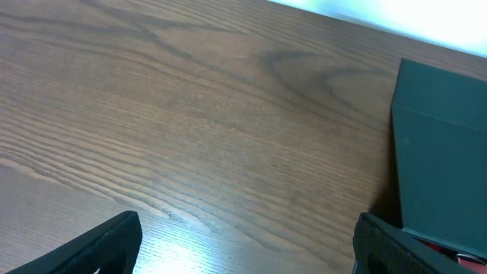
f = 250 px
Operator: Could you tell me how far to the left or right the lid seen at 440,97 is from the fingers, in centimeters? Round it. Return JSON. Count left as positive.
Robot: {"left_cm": -29}
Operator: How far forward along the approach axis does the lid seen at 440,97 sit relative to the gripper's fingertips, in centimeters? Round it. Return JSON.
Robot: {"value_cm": 28}
